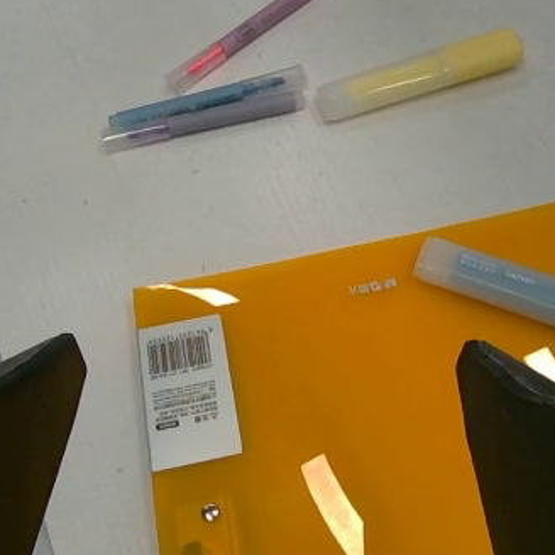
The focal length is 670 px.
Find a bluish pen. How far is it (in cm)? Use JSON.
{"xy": [178, 107], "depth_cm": 39.0}
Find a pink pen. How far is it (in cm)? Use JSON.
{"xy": [246, 32], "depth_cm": 41.1}
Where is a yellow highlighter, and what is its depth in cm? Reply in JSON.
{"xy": [423, 73], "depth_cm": 37.5}
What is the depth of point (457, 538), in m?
0.282
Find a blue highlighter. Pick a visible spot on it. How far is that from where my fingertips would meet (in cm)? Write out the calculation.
Where the fingertips would meet: at (268, 356), depth ≈ 14.9 cm
Blue highlighter: at (542, 298), depth ≈ 30.8 cm
Ahead = object depth - fingertip depth = 30.8 - 14.9 = 15.9 cm
Right of the fingertips ≈ 12.1 cm
Down from the fingertips ≈ -0.9 cm
Straight-line distance = √(ahead² + right² + down²) = √(15.9² + 12.1² + (-0.9)²) = 20.0 cm
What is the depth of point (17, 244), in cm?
37.4
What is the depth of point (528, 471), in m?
0.107
